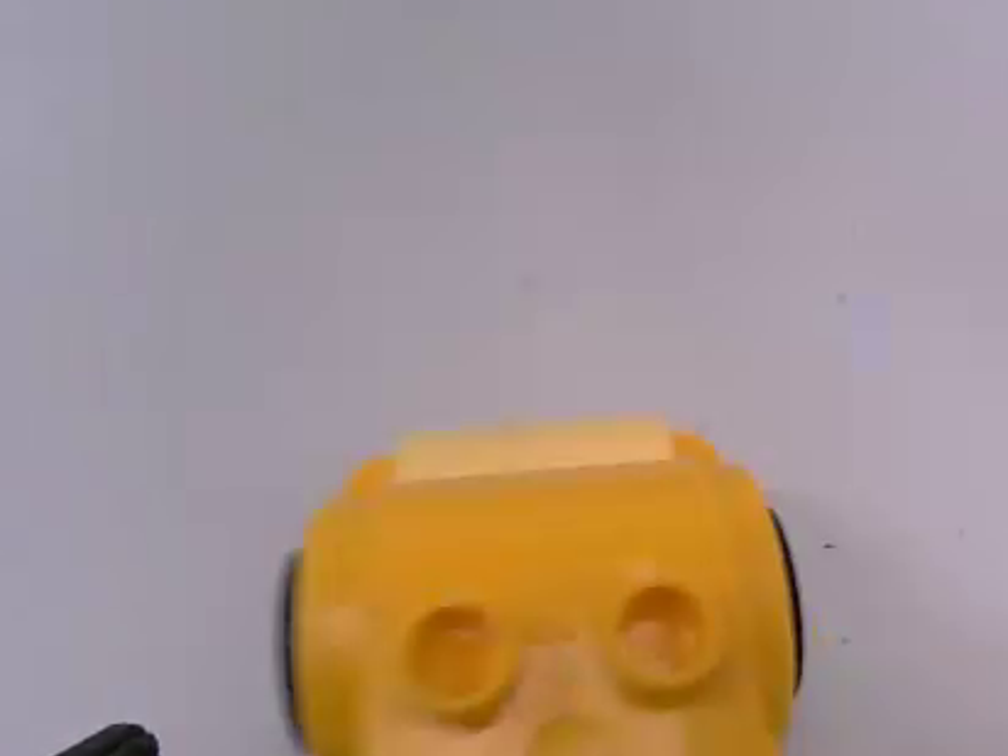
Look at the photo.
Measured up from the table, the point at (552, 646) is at 52mm.
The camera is 137mm above the table.
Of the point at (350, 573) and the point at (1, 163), the point at (1, 163) is lower.
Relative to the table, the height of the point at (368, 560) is 49mm.
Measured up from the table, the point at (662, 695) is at 53mm.
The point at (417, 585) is 52mm above the table.
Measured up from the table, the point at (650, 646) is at 50mm.
